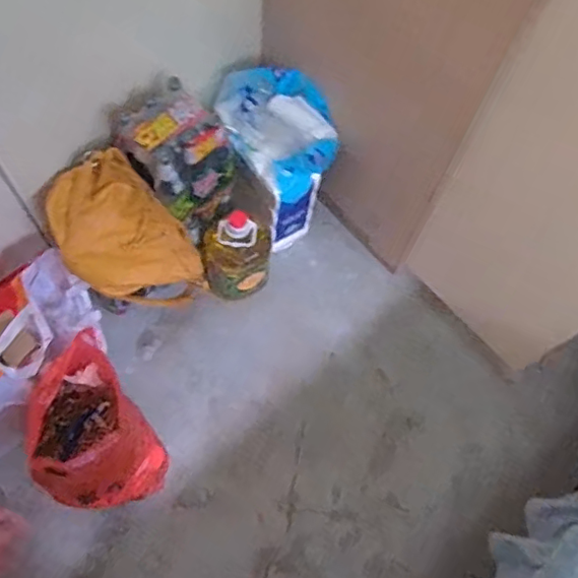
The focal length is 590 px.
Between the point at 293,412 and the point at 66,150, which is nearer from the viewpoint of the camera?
the point at 66,150

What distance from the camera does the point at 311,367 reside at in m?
1.559

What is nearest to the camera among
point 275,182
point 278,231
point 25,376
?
point 25,376

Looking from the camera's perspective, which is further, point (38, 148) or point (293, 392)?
point (293, 392)

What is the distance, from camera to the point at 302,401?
1.413 m

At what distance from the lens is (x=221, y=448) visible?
139.2 cm

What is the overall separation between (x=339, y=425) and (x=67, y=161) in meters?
0.860

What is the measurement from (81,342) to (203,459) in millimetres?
420

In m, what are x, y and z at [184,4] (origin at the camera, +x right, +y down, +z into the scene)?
(-0.215, -0.579, 1.172)

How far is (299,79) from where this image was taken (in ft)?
4.308

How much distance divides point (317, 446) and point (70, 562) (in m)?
0.596

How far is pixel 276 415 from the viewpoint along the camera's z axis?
1.410 m

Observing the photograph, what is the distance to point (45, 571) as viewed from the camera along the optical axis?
1.217 metres

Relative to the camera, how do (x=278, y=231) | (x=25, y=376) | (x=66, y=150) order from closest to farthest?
(x=25, y=376) → (x=66, y=150) → (x=278, y=231)

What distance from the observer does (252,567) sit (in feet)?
4.366

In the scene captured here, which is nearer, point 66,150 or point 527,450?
point 66,150

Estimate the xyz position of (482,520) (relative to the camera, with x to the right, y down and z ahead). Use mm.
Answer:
(449, 542, 1415)

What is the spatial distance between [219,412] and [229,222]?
52.5 cm

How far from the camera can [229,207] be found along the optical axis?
1.436 metres

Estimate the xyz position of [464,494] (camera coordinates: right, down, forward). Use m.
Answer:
(0.414, 0.487, 1.432)

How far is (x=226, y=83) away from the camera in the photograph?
134.8 cm

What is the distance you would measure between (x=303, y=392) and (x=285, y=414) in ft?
0.221

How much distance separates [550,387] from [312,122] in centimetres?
84.5
